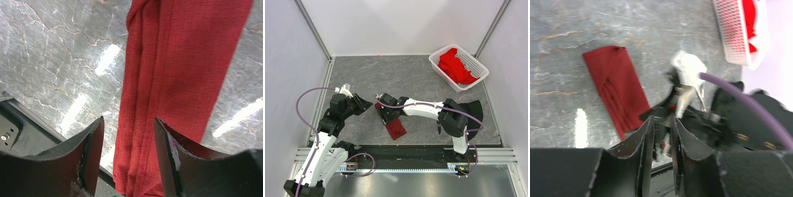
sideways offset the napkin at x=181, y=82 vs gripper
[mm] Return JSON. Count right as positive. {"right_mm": 47}
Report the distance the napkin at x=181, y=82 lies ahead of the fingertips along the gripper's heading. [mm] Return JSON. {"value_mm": 22}
